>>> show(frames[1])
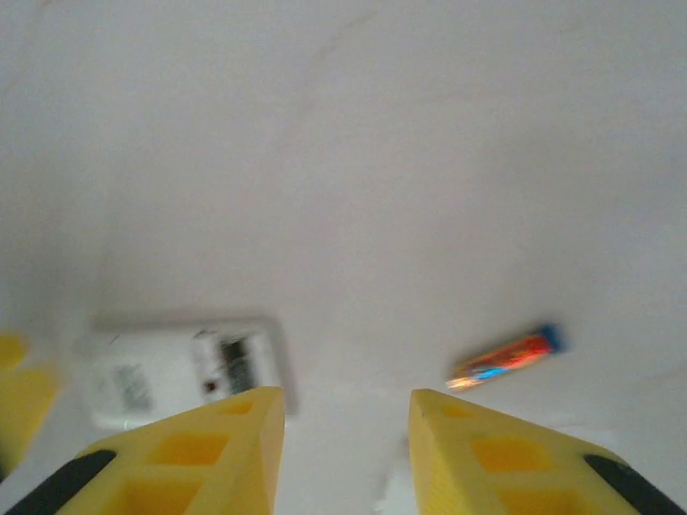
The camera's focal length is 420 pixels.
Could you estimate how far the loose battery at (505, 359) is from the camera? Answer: 15.3 centimeters
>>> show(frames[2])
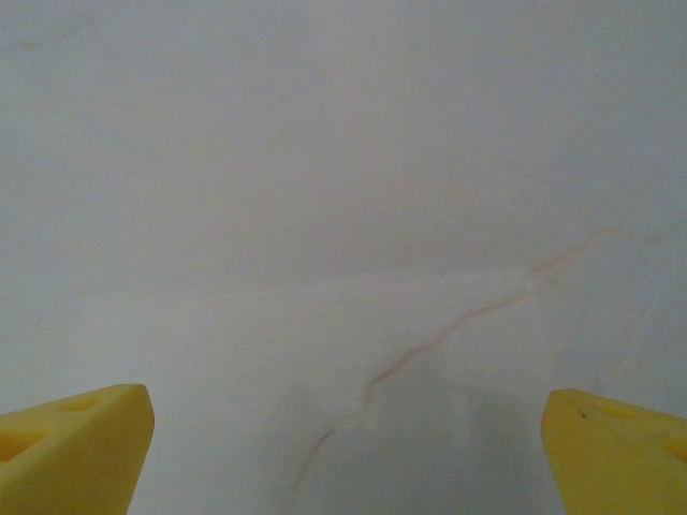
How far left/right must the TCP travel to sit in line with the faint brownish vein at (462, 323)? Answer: right: 4.2 centimeters
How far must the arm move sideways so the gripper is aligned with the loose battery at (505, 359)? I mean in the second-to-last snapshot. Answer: right: 5.8 centimeters
